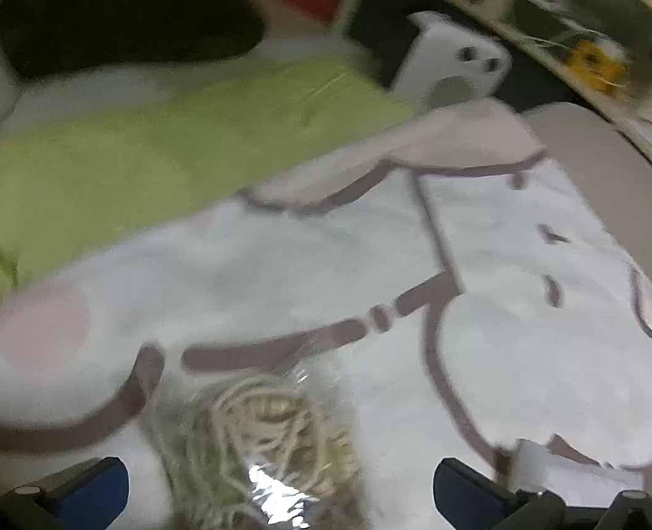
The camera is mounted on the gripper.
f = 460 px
depth from camera for the lime-green cushion located at column 131, row 168
(A) 18.1in (B) 27.8in
Answer: A
What is the depth value of the spot at column 68, row 174?
(A) 16.5in (B) 32.6in
Answer: A
Looking at this photo, what's the depth of the spot at column 246, row 286?
(A) 8.5in (B) 4.7in
Answer: A
What distance separates the dark cushion located at column 120, row 7 from the camera?
(A) 12.2in (B) 25.8in (C) 54.4in
Answer: B
I need to know: is the spot at column 538, row 419 nearer the camera than the spot at column 43, row 414 is?
(A) No (B) Yes
Answer: A
How far from the lime-green cushion located at column 131, row 168 is the dark cushion located at column 120, row 7?
(A) 9.0in (B) 2.6in (C) 4.8in (D) 16.7in
Answer: D
Range to the spot at column 524, row 181?
(A) 50.2in (B) 15.5in (C) 27.9in
Answer: B
